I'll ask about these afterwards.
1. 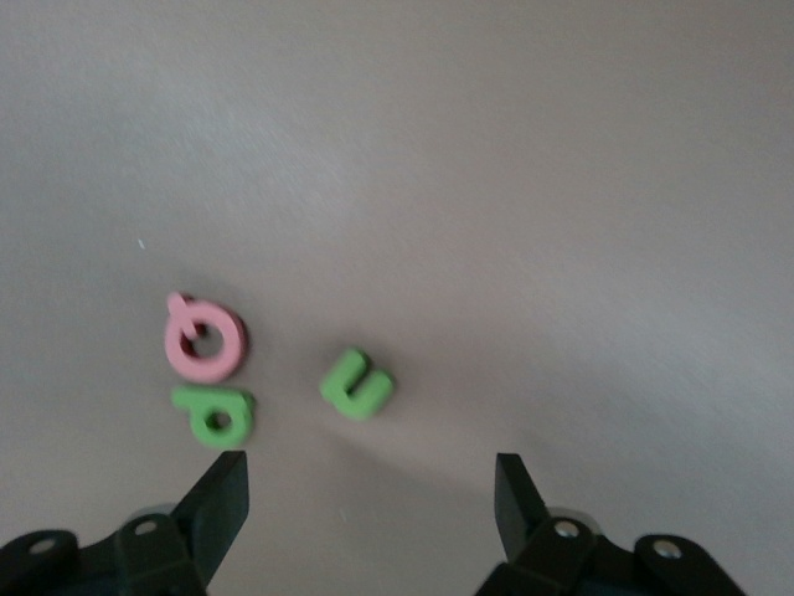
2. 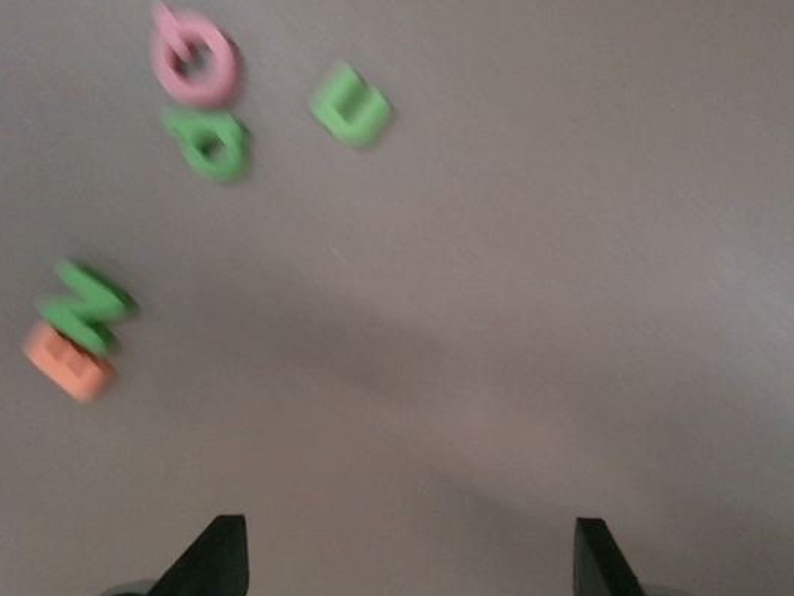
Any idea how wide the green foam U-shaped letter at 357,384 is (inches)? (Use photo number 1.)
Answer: Around 1.0 inches, I'd say.
